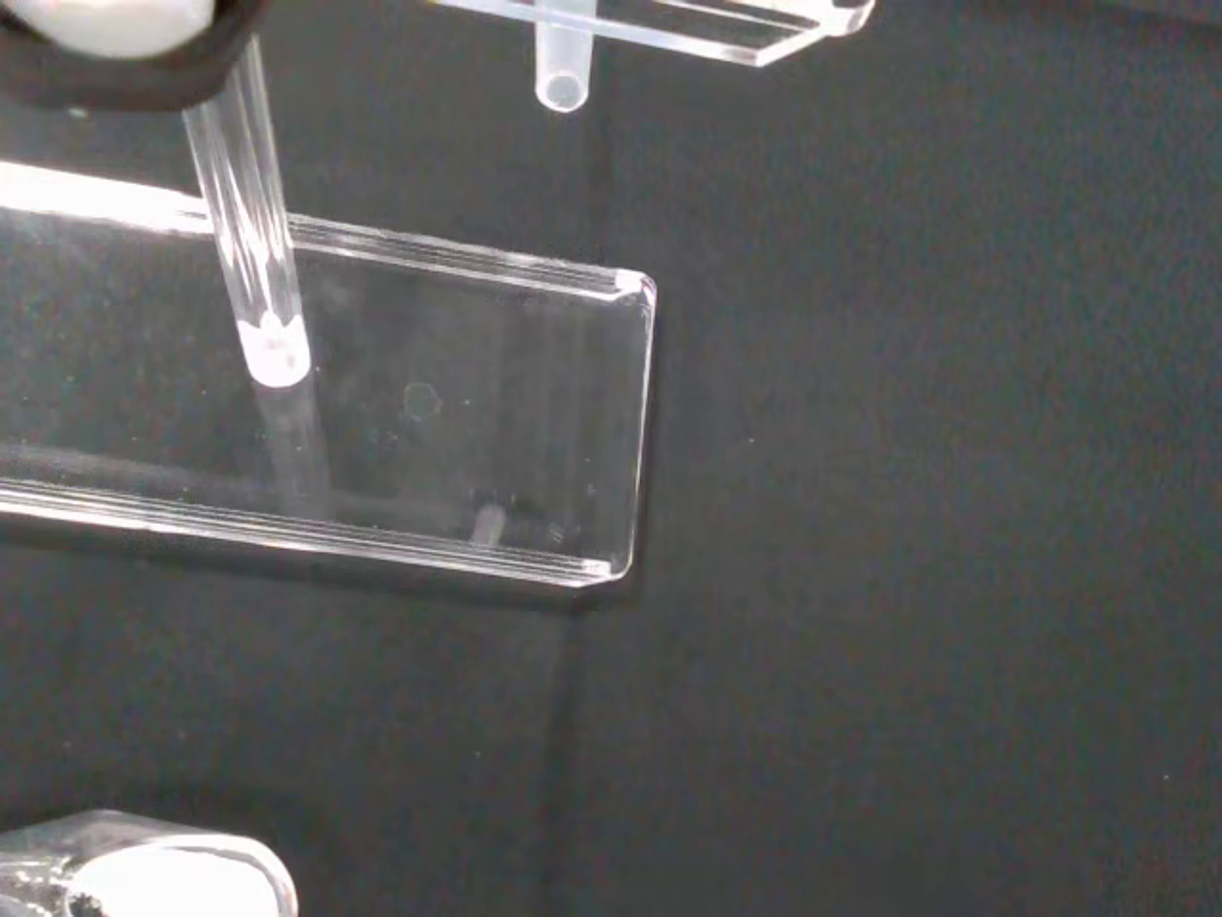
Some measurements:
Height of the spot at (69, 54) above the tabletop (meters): 0.16
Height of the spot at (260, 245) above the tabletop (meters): 0.07
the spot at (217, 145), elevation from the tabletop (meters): 0.10
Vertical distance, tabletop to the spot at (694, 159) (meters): 0.00
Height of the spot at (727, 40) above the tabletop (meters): 0.18
